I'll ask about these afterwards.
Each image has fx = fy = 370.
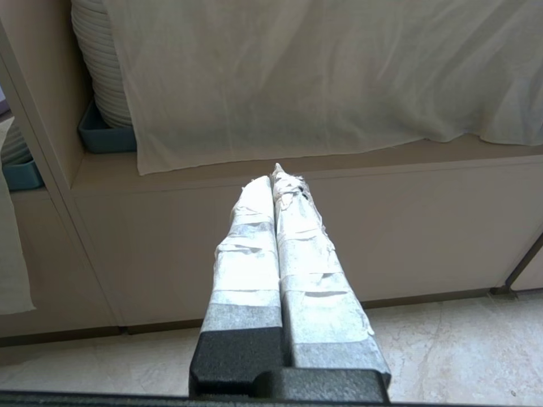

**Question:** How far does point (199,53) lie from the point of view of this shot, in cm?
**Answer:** 48.4 cm

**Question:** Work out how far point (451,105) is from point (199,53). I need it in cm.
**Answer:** 39.5 cm

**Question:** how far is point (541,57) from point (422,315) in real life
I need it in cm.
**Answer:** 52.0 cm

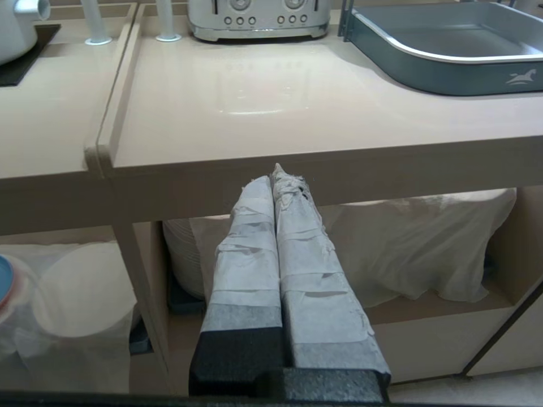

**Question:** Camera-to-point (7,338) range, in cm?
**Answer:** 68.7 cm

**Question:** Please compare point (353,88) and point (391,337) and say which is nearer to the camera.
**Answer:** point (353,88)

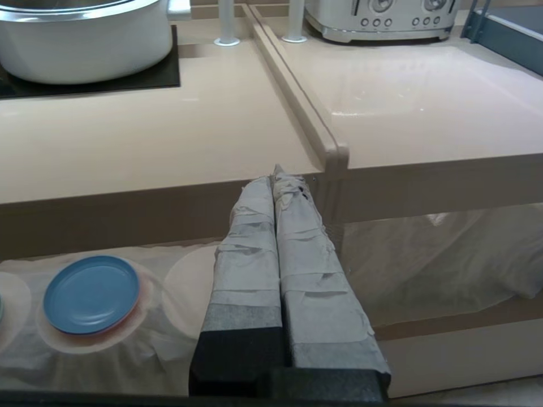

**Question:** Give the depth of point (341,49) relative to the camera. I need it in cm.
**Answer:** 77.0 cm

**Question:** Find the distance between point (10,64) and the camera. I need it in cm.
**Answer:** 56.6 cm

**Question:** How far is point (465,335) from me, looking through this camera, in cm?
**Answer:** 86.7 cm

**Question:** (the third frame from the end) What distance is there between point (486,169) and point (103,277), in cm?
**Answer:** 65.1 cm

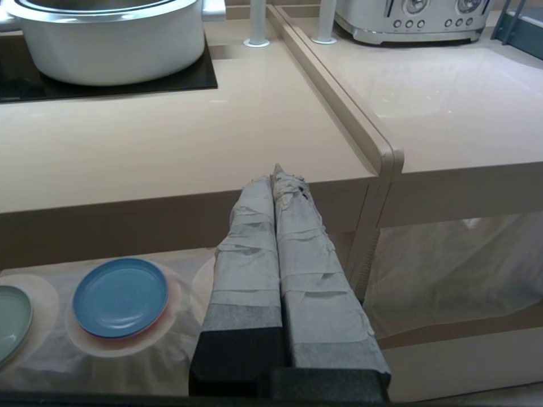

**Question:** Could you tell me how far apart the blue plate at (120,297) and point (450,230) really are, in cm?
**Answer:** 67.9 cm

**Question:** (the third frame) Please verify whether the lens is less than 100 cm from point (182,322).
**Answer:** yes

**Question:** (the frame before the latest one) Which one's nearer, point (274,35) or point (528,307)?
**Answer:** point (274,35)

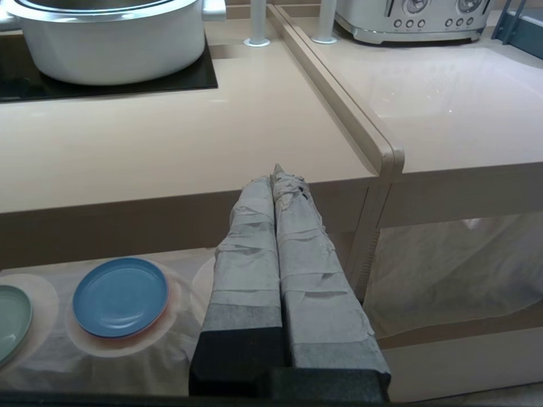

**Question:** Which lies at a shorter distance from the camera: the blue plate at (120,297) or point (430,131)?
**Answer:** point (430,131)

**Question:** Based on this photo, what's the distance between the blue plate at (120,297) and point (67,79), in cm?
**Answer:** 44.3 cm

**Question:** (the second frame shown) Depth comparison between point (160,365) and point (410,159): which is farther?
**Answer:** point (160,365)

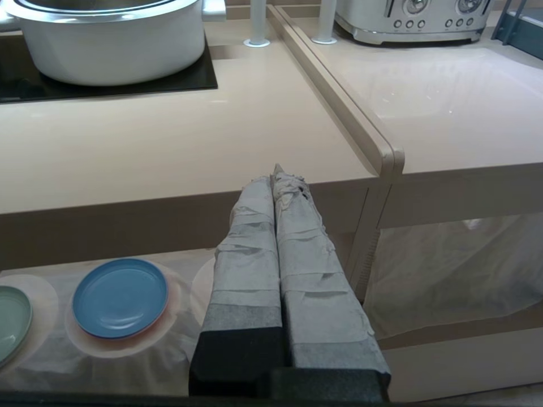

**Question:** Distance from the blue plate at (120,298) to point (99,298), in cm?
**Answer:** 4.5 cm

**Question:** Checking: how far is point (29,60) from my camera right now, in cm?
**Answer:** 66.4 cm

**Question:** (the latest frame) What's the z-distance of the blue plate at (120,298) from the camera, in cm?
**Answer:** 74.8 cm

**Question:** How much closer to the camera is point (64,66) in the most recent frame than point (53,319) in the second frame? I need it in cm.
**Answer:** 15.7 cm

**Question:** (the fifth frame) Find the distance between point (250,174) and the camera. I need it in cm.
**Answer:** 42.9 cm

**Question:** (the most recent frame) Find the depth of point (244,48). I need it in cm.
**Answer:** 75.1 cm

